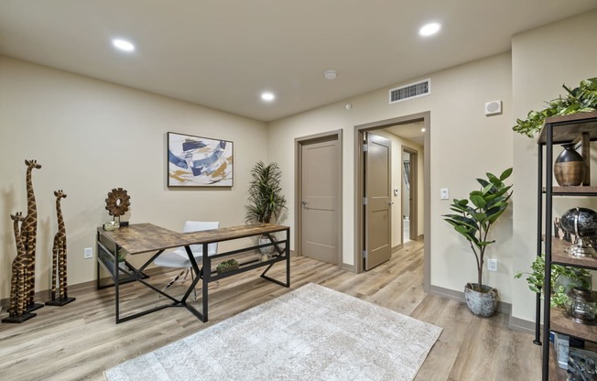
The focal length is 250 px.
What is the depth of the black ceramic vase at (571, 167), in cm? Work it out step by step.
Edges: (569, 143), (569, 186)
Physical span ≈ 24.5 cm
Span in the image = 186 - 143 = 43 px
Depth = focal length * physical span / span in the image = 250 * 24.5 / 43 = 142.4 cm
